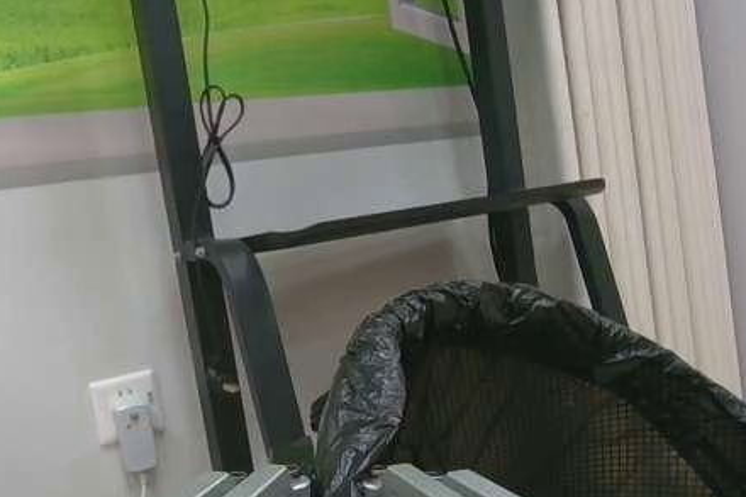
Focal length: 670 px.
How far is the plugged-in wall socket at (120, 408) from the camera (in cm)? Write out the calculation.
Actual span ≈ 8.2 cm
Endpoints: (95, 414), (158, 401)
Span in the image = sqrt((158 - 95)^2 + (414 - 401)^2) = 64 px
Distance = focal length * actual span / span in the image = 670 * 8.2 / 64 = 85.8 cm
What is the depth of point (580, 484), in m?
0.294
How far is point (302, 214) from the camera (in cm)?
99.3
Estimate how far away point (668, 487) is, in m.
0.287
